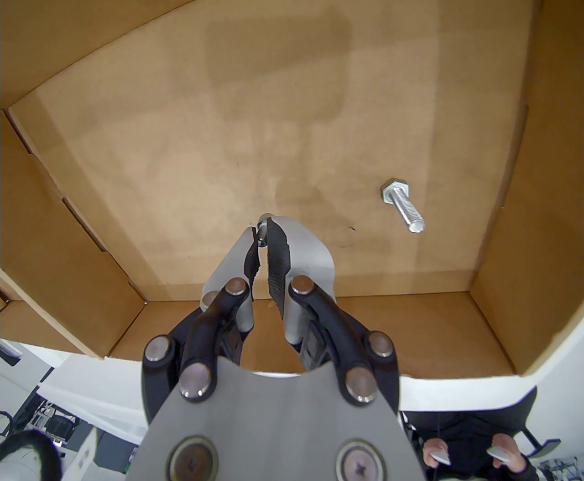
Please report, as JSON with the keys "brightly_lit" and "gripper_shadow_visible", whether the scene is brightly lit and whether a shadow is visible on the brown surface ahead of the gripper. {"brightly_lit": true, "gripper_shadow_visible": true}
Depth to the bolt at (263, 227), please. A rough figure will do. Spell it out. thirteen centimetres
Taking depth into account, what's the distance between the bolt at (263, 227) and the point at (400, 81)? A rough figure will do. Spell it out. ten centimetres
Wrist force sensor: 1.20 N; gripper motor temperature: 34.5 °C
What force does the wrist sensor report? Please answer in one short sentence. The wrist sensor reports a force of 1.20 N.
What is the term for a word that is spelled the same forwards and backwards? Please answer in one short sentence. Such a word is called a palindrome.
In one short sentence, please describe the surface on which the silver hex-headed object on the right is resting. It is resting on the plain brown bottom of an open box.
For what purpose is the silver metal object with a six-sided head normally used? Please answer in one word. Fastening
